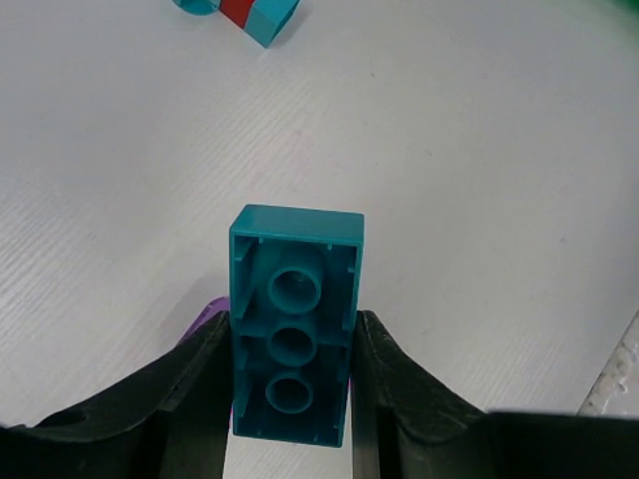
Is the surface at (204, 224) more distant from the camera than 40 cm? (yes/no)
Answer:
No
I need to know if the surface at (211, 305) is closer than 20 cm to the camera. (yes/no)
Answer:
No
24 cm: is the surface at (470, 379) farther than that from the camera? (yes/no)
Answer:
Yes
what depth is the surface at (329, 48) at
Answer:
35.2 cm
